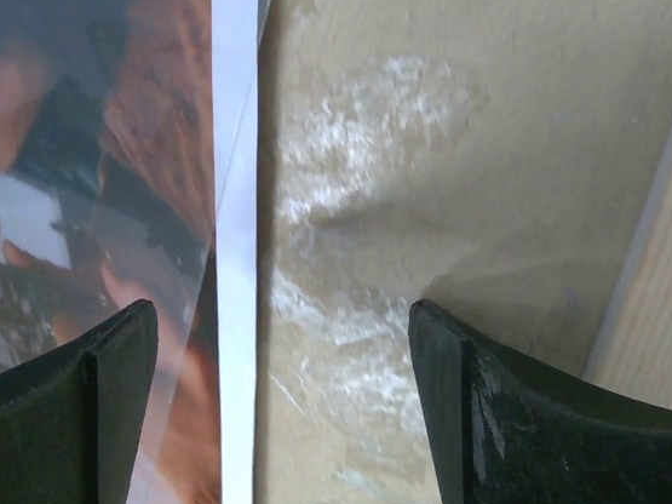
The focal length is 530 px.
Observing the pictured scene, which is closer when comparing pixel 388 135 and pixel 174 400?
pixel 388 135

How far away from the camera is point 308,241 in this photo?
0.159 m

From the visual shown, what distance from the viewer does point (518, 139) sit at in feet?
0.411

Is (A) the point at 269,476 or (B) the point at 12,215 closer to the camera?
(A) the point at 269,476

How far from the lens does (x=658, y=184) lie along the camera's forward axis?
4.58 inches

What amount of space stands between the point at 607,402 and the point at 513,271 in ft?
0.190

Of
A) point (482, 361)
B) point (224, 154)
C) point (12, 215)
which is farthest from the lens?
point (12, 215)

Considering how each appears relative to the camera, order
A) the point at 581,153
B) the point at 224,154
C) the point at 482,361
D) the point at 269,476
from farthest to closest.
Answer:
the point at 269,476 → the point at 224,154 → the point at 581,153 → the point at 482,361

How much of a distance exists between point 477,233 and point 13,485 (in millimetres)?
112

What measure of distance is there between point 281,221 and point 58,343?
147 millimetres

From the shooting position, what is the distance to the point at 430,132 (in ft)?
0.438

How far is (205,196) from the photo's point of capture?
6.71 inches

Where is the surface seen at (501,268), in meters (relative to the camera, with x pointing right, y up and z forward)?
(0.041, -0.004, 0.137)

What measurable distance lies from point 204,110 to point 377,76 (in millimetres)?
57

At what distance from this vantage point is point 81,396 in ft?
0.296

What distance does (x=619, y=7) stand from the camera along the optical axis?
11.0cm

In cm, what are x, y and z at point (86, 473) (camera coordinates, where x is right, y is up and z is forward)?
(-4.6, -4.1, 9.2)

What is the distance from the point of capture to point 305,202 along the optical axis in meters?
0.155

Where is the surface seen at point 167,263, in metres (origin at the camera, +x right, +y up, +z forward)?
(-0.062, -0.004, 0.188)

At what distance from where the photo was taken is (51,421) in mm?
79

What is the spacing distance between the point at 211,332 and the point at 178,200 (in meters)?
0.049
